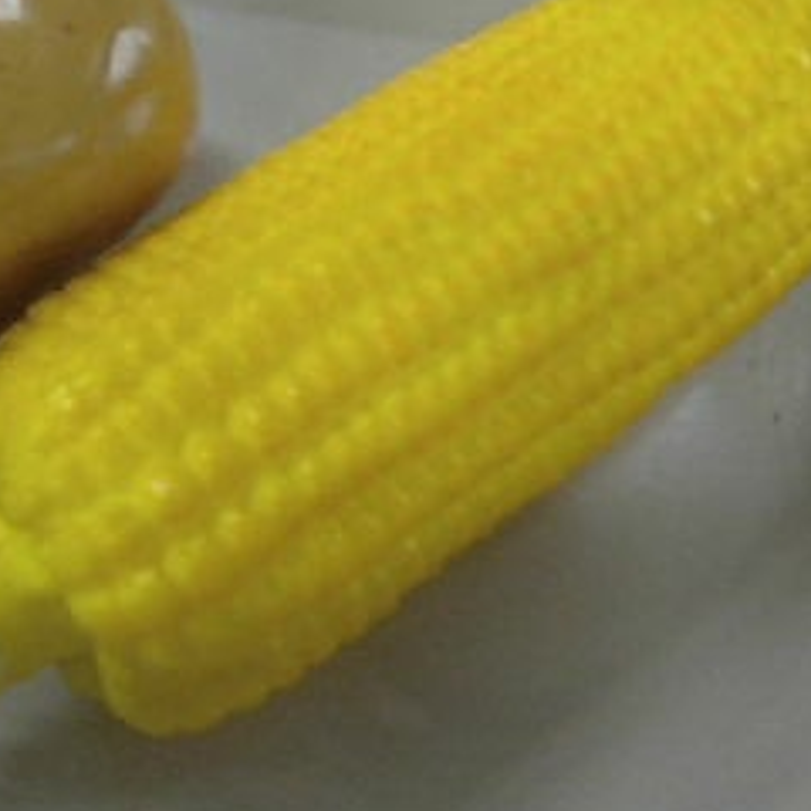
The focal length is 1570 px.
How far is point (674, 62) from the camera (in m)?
0.183
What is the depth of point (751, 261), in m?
0.179
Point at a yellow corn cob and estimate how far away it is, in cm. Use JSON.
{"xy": [309, 386], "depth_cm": 16.1}
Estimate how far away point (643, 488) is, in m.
0.205
